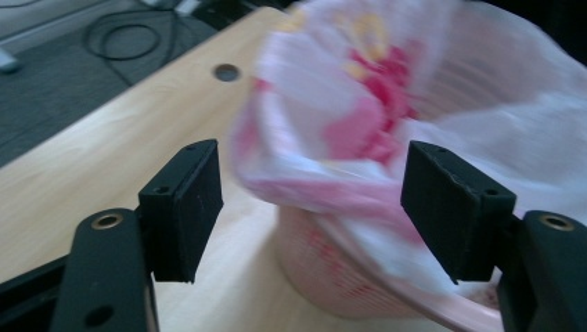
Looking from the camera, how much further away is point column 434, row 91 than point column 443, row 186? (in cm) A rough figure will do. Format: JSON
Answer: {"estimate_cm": 21}
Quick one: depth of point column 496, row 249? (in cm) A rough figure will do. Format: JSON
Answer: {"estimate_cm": 8}
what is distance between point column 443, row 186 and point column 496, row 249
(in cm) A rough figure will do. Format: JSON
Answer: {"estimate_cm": 2}
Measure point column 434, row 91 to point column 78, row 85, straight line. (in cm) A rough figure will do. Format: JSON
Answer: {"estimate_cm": 141}
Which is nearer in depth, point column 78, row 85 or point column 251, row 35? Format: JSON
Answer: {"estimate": "point column 251, row 35"}
